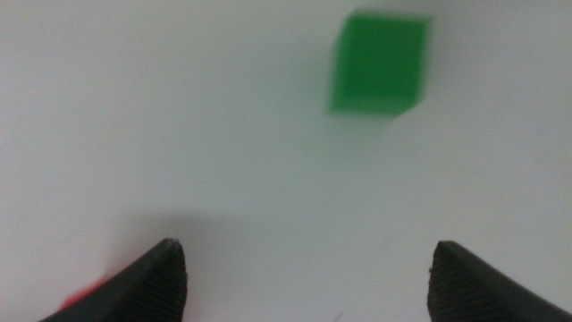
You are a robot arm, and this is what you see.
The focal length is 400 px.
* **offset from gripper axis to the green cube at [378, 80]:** Right: 50 mm and up: 33 mm
